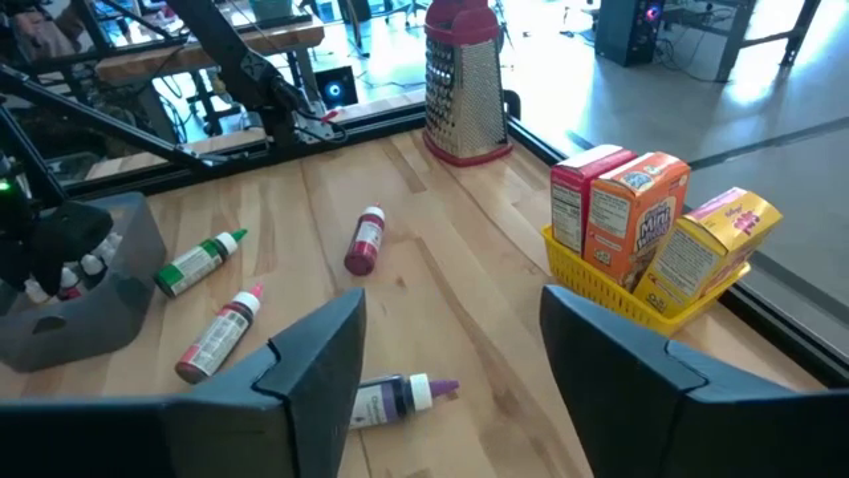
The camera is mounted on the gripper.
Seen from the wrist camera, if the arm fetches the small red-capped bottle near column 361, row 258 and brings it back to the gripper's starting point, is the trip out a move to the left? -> yes
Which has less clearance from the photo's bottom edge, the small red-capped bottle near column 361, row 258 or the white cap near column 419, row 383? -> the white cap
